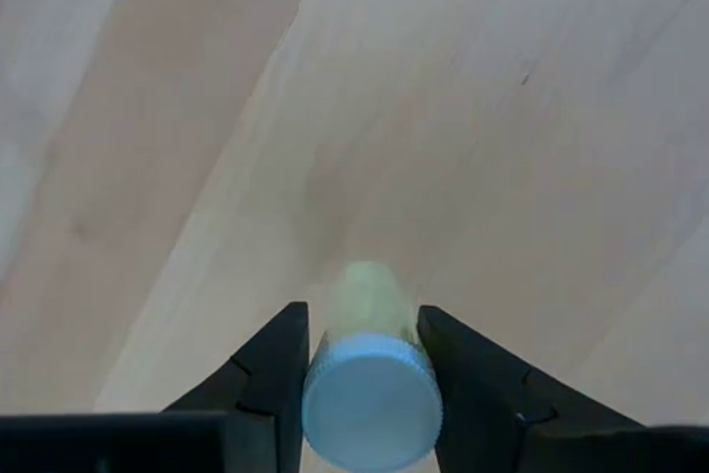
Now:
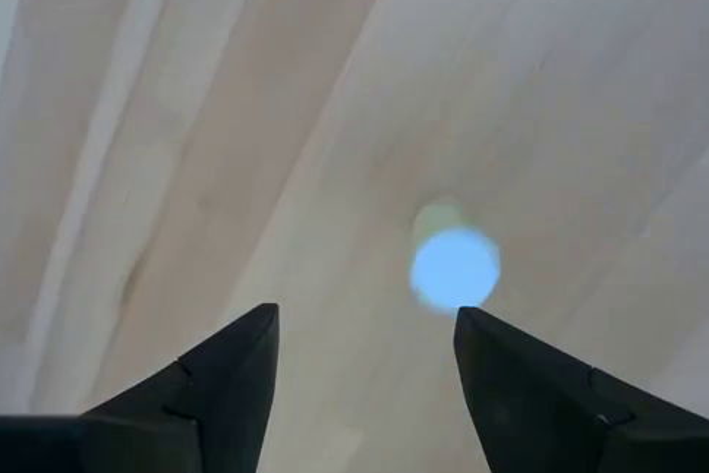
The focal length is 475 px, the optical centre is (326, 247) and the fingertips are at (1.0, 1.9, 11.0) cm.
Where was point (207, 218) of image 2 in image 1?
[83, 250]
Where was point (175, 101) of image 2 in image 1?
[35, 89]
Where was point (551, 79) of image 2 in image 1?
[539, 93]
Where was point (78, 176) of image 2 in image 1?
out of view
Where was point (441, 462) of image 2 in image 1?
out of view
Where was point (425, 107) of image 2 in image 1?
[376, 118]
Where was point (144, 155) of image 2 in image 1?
out of view
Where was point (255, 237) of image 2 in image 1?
[150, 277]
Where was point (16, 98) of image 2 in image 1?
out of view
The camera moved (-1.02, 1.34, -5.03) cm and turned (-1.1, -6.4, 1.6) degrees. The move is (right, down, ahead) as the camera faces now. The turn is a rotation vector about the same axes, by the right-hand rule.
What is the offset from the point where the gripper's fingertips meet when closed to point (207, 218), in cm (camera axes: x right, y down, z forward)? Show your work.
In image 1: (83, 250)
Lens distortion: small
Corrected for the turn = (83, 250) rotated by (1.1, 6.4, -1.6) degrees = (147, 247)
Shift in x = 147 - 207 = -60 px
Pixels from centre = 147 - 326 = -179 px
Depth = (focal length * move right - pixels from centre * move ahead) / shift = (475 * (-1.02) - (-179) * (-5.03)) / (-60) = (-484.5 - 900.37) / (-60) = -1384.87 / (-60) = 23.1 cm
Right of the camera = (x - centre x) * depth / focal length = (207 - 326) * 23.1 / 475 = -5.8 cm
Down from the camera = (y - centre y) * depth / focal length = (218 - 247) * 23.1 / 475 = -1.4 cm
From the fingertips = (right, down, depth) - fingertips = (-5.8, -1.4, 23.1) - (1.0, 1.9, 11.0) = (-6.8, -3.3, 12.1) cm
Is that point where the fingertips would close? no
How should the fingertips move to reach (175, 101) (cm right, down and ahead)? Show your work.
In image 1: (35, 89)
Lens distortion: small
Corrected for the turn = (35, 89) rotated by (1.1, 6.4, -1.6) degrees = (98, 96)
Shift in x = 98 - 175 = -77 px
Pixels from centre = 98 - 326 = -228 px
Depth = (focal length * move right - pixels from centre * move ahead) / shift = (475 * (-1.02) - (-228) * (-5.03)) / (-77) = (-484.5 - 1146.84) / (-77) = -1631.34 / (-77) = 21.2 cm
Right of the camera = (x - centre x) * depth / focal length = (175 - 326) * 21.2 / 475 = -6.7 cm
Down from the camera = (y - centre y) * depth / focal length = (101 - 247) * 21.2 / 475 = -6.5 cm
From the fingertips = (right, down, depth) - fingertips = (-6.7, -6.5, 21.2) - (1.0, 1.9, 11.0) = (-7.7, -8.4, 10.2) cm
Is that point where the fingertips would close? no
